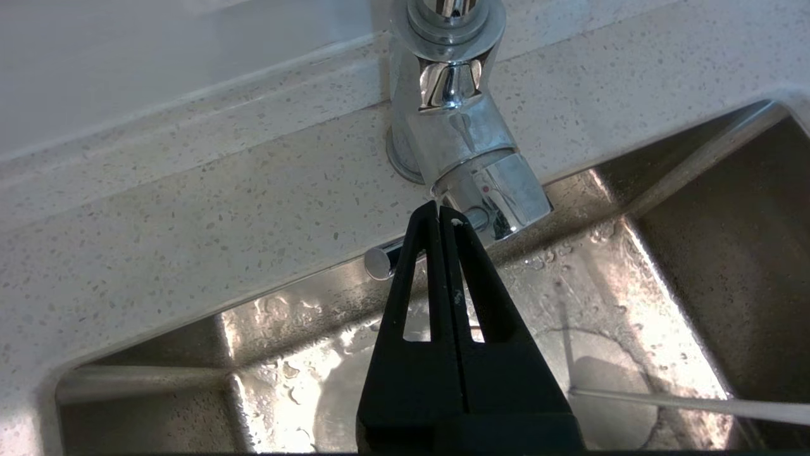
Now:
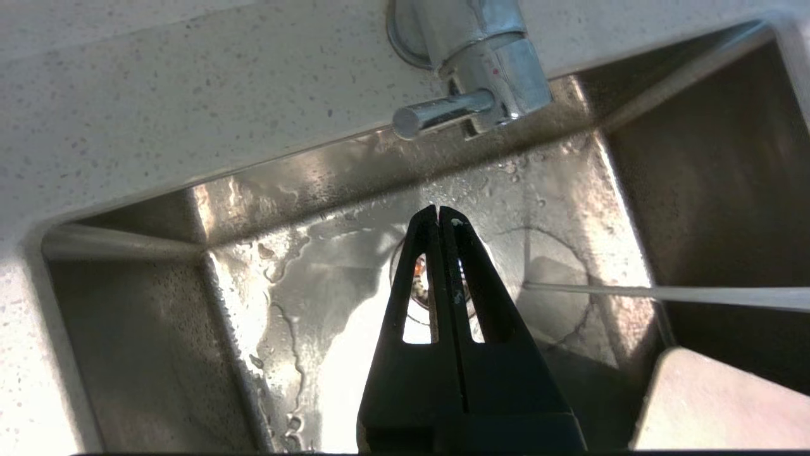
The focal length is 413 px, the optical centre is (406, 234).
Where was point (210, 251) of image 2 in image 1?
[235, 373]
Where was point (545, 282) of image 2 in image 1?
[595, 388]
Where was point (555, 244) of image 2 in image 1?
[598, 340]
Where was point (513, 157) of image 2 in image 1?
[539, 252]
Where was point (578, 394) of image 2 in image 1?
out of view
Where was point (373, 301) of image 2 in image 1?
hidden
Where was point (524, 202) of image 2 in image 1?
[558, 299]
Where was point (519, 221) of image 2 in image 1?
[555, 319]
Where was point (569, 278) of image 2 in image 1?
[622, 378]
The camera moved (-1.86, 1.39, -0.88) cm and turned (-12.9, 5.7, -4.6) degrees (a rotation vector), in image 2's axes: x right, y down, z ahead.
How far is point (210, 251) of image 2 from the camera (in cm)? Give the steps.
In image 1: (235, 373)
Lens distortion: small
With the camera's turn undone = (235, 373) rotated by (12.9, -5.7, 4.6) degrees = (187, 264)
Shift in x = 187 - 210 = -23 px
Pixels from centre = 187 - 406 = -219 px
Depth = (focal length · move right - pixels from centre · move ahead) / shift = (413 · (-1.86) - (-219) · (-0.88)) / (-23) = (-768.18 - 192.72) / (-23) = -960.9 / (-23) = 41.8 cm
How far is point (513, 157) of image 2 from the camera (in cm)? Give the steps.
In image 1: (539, 252)
Lens distortion: small
With the camera's turn undone = (539, 252) rotated by (12.9, -5.7, 4.6) degrees = (498, 168)
Shift in x = 498 - 513 = -15 px
Pixels from centre = 498 - 406 = 92 px
Depth = (focal length · move right - pixels from centre · move ahead) / shift = (413 · (-1.86) - 92 · (-0.88)) / (-15) = (-768.18 - (-80.96)) / (-15) = -687.22 / (-15) = 45.8 cm
